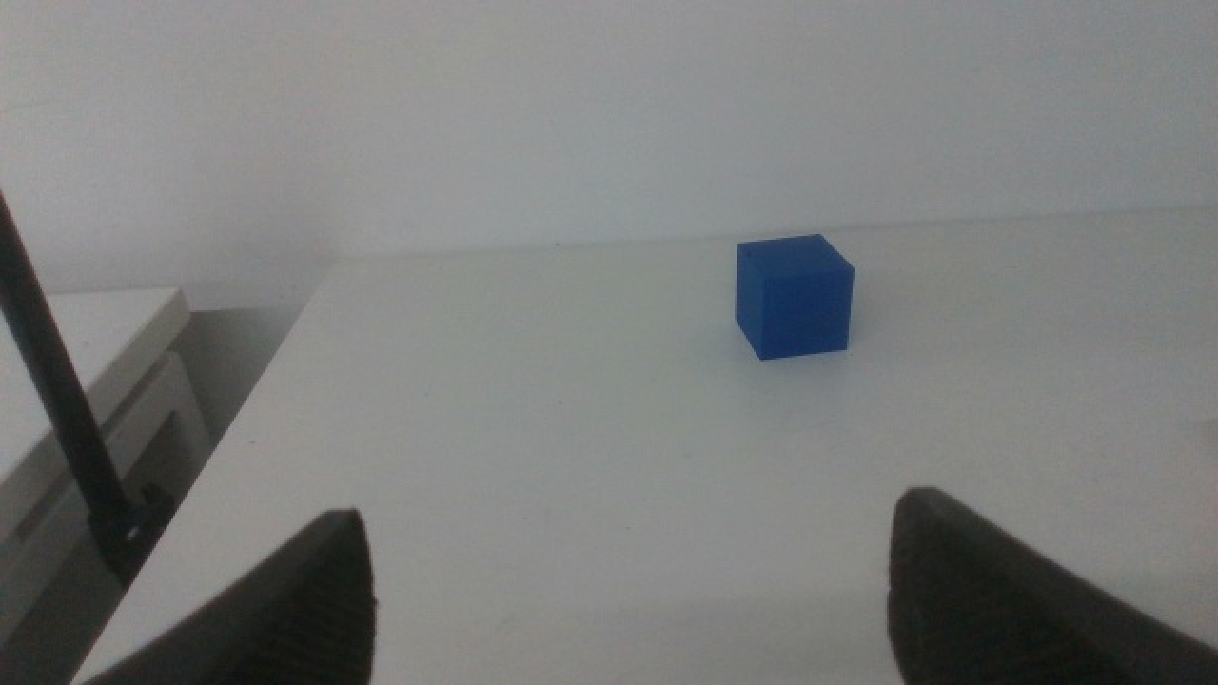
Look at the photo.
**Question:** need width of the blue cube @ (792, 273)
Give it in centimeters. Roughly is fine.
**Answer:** Approx. 6 centimeters.

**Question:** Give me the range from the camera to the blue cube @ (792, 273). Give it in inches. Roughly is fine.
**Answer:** Approx. 18 inches.

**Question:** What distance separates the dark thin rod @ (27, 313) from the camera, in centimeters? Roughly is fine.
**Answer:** Approx. 42 centimeters.

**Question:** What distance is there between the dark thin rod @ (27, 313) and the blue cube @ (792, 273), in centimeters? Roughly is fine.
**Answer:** Approx. 38 centimeters.

